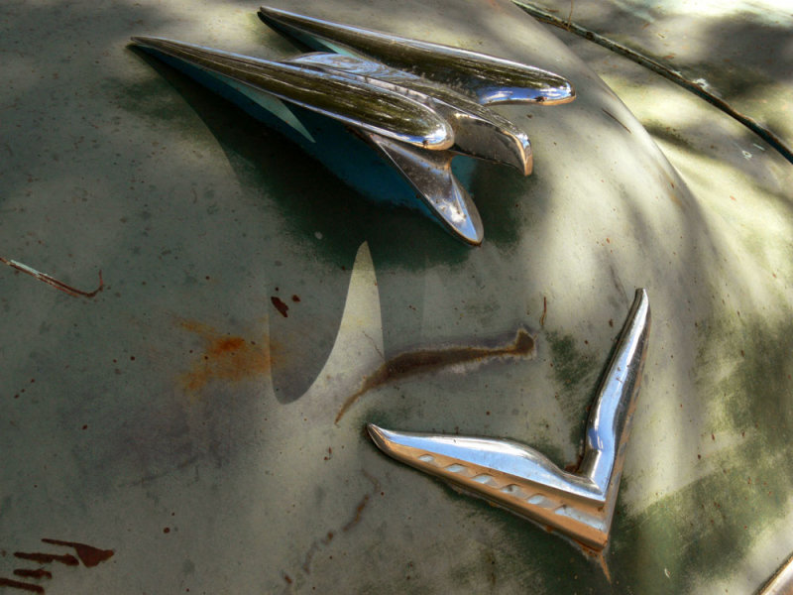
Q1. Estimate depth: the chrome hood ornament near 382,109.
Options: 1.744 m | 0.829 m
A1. 0.829 m

